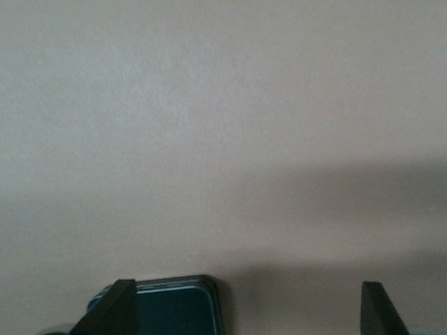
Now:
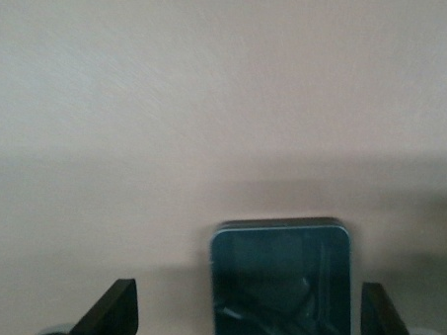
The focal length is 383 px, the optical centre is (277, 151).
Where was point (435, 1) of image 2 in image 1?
out of view
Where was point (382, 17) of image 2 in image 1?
out of view
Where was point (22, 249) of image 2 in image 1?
[399, 157]
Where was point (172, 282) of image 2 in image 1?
out of view
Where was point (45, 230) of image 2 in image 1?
[422, 136]
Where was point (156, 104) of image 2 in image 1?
out of view
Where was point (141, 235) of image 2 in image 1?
out of view
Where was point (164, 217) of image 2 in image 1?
out of view
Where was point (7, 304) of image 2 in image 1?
[386, 214]
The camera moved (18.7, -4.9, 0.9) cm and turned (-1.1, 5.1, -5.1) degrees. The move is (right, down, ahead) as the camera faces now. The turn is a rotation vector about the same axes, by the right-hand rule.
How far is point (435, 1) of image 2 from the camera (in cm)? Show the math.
Same point in image 1: out of view, so can't triangulate
Depth by eye ≈ 20.0 cm
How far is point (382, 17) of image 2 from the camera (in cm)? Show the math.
Same point in image 1: out of view, so can't triangulate
Depth by eye ≈ 20.0 cm
